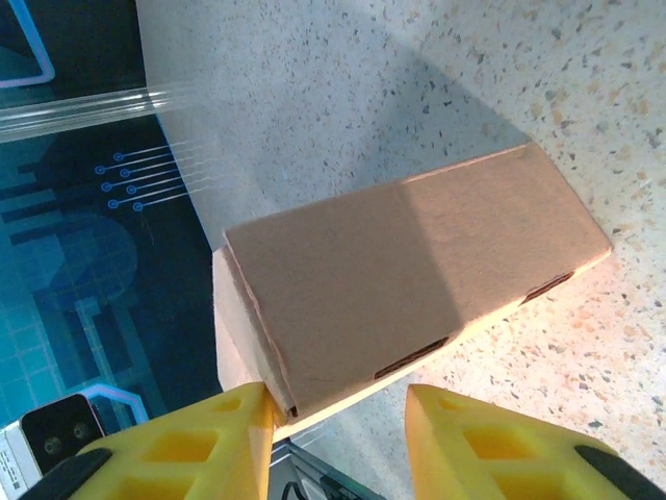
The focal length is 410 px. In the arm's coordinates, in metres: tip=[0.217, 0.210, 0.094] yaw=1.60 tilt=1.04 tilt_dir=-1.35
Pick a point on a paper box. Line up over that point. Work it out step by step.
Paper box: pixel (406, 282)
Where the gripper would land: (576, 277)
Error right in the picture ≈ -0.005 m
Error up in the picture ≈ 0.024 m
Picture right, in the arm's axes = (cos(yaw), sin(yaw)) = (cos(1.60), sin(1.60)) = (-0.029, 1.000)
Picture up, in the arm's axes = (-sin(yaw), cos(yaw)) = (-1.000, -0.029)
Move = error right · picture right + error up · picture up = -0.005 · (-0.029, 1.000) + 0.024 · (-1.000, -0.029) = (-0.024, -0.006) m
Goal = tip + move = (0.217, 0.210) + (-0.024, -0.006) = (0.193, 0.204) m
Distance to move = √((-0.024)² + (-0.006)²) = 0.025 m
Already lined up (within 0.02 m)? 0.025 ≥ 0.02, so no
